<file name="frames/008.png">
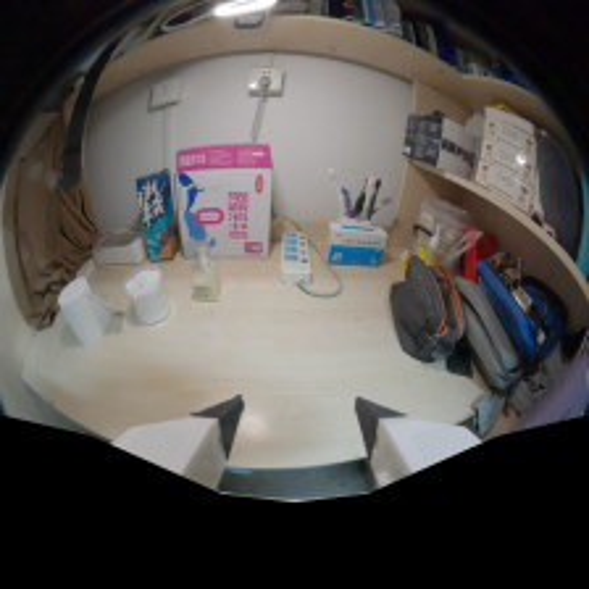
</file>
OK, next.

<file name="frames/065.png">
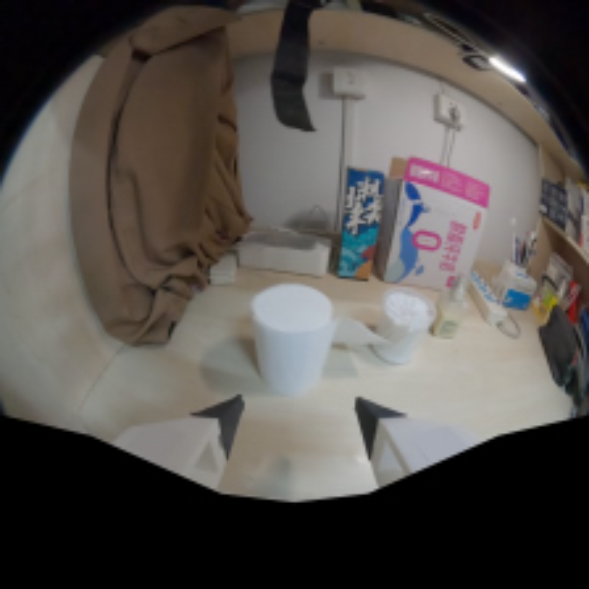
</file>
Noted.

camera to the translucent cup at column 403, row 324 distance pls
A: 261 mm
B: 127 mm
A
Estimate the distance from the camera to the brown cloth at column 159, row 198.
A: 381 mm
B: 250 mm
B
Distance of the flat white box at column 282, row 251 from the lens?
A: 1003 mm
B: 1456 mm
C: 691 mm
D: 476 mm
D
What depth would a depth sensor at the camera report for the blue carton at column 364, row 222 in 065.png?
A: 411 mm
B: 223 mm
A
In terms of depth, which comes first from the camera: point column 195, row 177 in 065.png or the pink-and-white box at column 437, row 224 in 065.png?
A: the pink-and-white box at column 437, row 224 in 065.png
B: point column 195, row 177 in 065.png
B
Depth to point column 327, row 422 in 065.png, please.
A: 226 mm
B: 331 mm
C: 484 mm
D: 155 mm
A
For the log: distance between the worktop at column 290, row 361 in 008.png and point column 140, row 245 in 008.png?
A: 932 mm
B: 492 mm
B
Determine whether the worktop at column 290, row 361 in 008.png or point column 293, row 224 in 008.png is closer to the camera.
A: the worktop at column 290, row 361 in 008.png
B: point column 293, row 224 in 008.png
A
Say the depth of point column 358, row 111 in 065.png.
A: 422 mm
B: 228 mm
A
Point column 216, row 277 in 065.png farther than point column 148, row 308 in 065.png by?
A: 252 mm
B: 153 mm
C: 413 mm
B
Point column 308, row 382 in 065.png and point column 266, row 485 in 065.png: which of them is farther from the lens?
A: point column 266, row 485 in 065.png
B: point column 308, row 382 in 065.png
B
